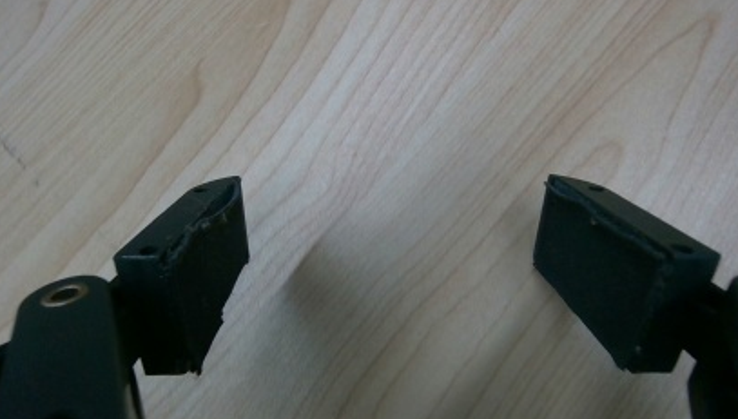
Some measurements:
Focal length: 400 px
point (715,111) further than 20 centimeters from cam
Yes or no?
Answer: no
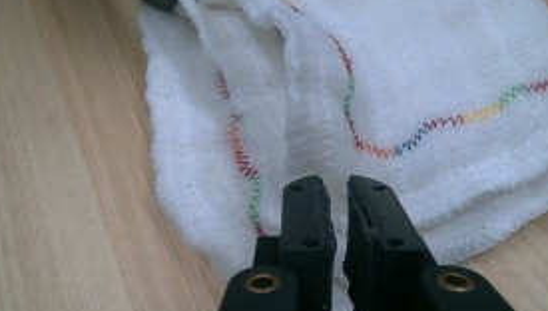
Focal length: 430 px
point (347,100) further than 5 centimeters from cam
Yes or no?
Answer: yes
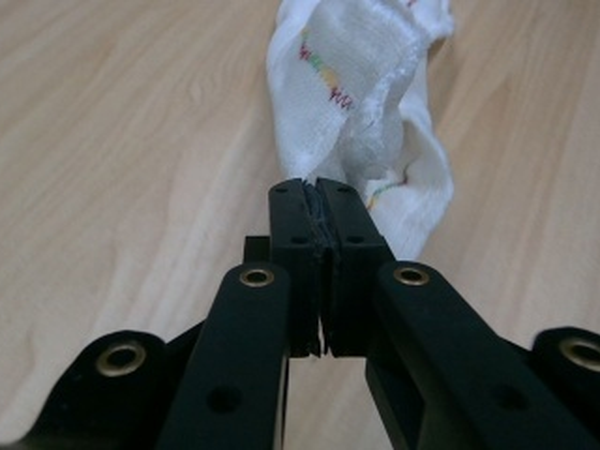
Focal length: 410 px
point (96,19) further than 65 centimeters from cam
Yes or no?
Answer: no
